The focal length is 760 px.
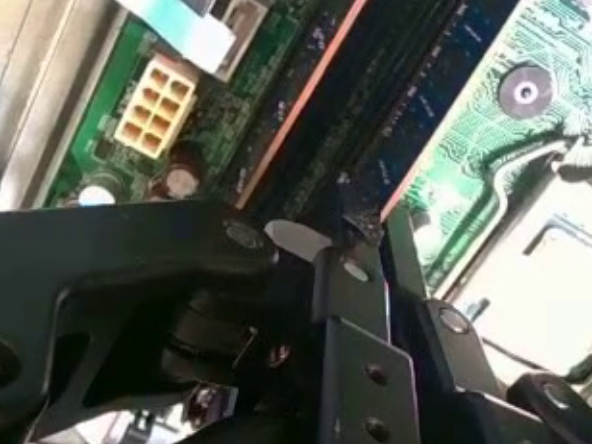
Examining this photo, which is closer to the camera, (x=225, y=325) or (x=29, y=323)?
(x=29, y=323)

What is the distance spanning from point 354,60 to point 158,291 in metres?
0.077

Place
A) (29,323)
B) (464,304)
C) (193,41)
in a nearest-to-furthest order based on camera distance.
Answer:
(29,323), (193,41), (464,304)

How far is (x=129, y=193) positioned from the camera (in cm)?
17.2

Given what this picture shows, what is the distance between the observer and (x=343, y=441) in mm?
78

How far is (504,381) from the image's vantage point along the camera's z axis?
0.193 meters

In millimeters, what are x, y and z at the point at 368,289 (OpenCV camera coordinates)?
(11, 11, 119)

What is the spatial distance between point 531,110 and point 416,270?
5.1 cm

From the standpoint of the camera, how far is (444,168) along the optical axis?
0.172 metres

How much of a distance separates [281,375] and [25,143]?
0.109m

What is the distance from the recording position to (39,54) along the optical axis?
0.585 ft

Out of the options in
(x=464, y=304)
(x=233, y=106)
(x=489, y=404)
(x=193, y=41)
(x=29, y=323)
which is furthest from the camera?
(x=464, y=304)

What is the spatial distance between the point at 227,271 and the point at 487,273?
0.092m

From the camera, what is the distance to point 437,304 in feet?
0.434

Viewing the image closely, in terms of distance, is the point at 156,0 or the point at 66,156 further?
the point at 66,156

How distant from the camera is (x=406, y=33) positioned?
154mm

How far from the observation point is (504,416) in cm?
9.7

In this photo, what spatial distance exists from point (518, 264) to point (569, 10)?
0.058 meters

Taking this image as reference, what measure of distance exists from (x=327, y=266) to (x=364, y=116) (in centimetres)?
5.0

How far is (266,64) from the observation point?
160mm

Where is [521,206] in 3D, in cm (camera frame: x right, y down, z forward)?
(5.2, -0.3, 17.4)

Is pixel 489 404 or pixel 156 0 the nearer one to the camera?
pixel 489 404

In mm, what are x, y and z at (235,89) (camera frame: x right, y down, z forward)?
(-12, -27, 160)
